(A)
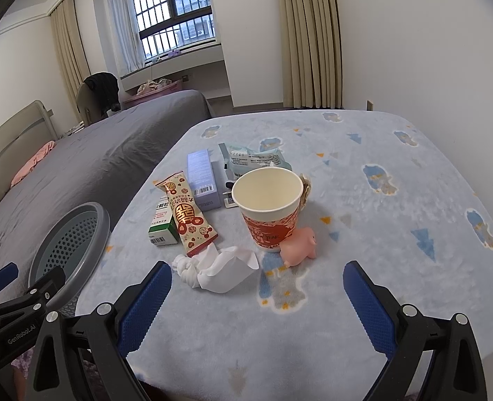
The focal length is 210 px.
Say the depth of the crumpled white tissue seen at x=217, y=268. About 215 millimeters.
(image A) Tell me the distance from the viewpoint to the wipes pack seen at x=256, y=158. About 307 millimeters.
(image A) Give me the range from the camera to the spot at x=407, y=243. About 212 millimeters.
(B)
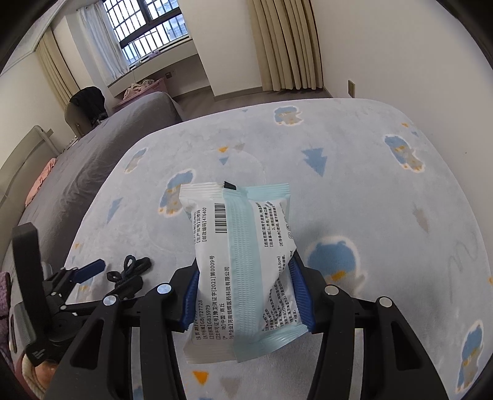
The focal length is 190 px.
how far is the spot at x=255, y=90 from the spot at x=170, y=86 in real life About 1339 millimeters.
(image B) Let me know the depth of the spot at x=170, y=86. About 2017 millimeters.
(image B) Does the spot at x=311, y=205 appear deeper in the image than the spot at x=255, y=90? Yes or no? No.
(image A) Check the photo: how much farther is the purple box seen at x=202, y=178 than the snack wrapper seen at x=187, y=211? About 63 millimeters.
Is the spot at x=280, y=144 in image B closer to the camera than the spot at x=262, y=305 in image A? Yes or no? No.
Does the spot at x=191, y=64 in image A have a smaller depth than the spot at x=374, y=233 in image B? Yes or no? No.
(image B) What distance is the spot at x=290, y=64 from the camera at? About 1185 millimeters.
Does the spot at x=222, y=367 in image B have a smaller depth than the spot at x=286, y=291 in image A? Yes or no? Yes.
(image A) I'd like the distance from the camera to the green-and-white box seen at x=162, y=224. About 277 millimeters.
